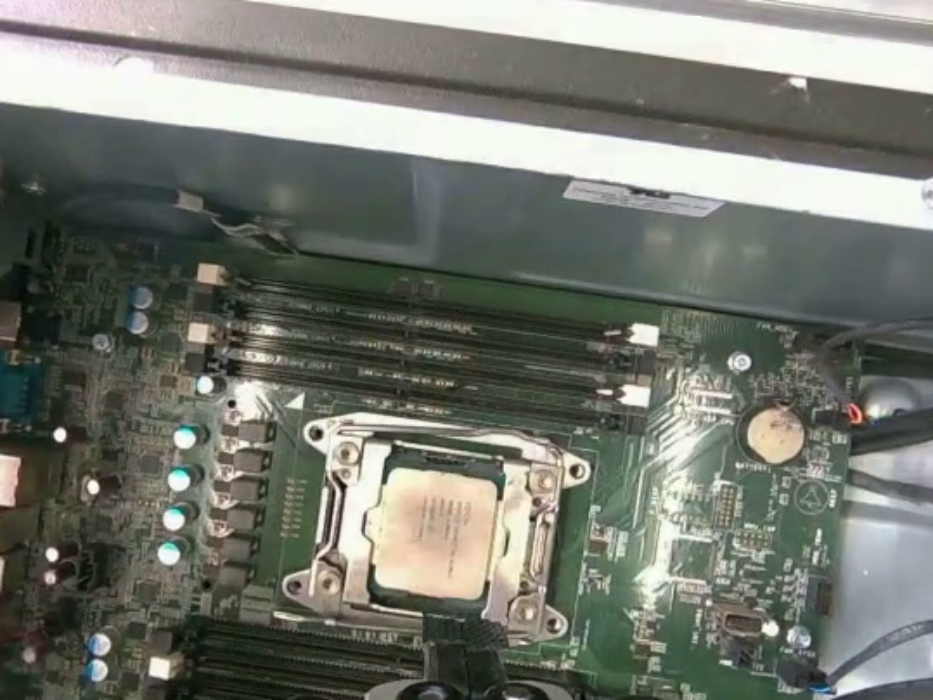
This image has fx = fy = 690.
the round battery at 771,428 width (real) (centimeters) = 2.4
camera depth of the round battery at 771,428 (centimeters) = 24.3
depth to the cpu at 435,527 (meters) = 0.243
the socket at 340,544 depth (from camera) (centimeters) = 24.6
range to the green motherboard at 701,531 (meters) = 0.249
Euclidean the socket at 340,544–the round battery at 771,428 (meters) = 0.159
